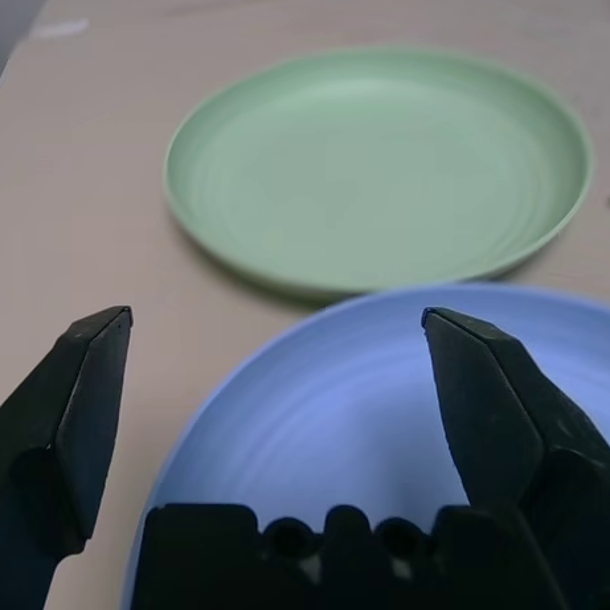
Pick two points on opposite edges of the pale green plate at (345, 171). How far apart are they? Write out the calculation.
Actual size ≈ 18.7 cm
Edges: (168, 194), (587, 141)
Apparent size = √((587 - 168)² + (194 - 141)²) = 422 px
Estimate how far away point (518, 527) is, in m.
0.06
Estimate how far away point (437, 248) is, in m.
0.22
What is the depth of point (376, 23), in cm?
40.0
